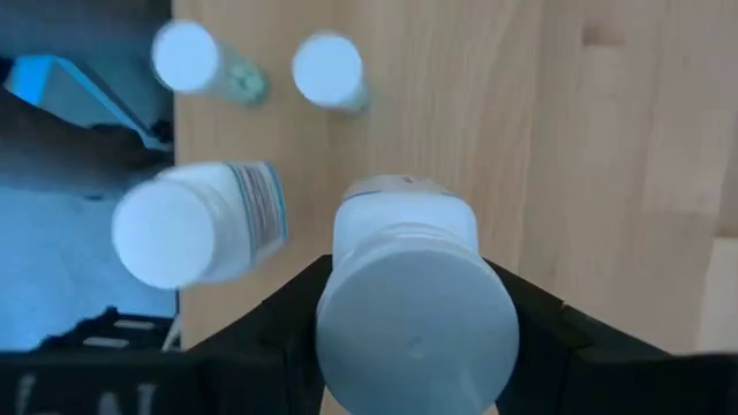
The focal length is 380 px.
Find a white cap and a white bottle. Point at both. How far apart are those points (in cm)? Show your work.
White cap: pixel (416, 323), depth ~ 6.6 cm
White bottle: pixel (185, 225), depth ~ 12.9 cm
Difference in the image plane ~ 7.4 cm
Depth difference = 12.9 - 6.6 = 6.3 cm
Total distance = sqrt(difference in the image plane**2 + depth difference**2) = sqrt(7.4**2 + 6.3**2) = 9.7 cm
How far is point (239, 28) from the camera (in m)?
0.200
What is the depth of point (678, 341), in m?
0.246
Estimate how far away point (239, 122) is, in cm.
20.7
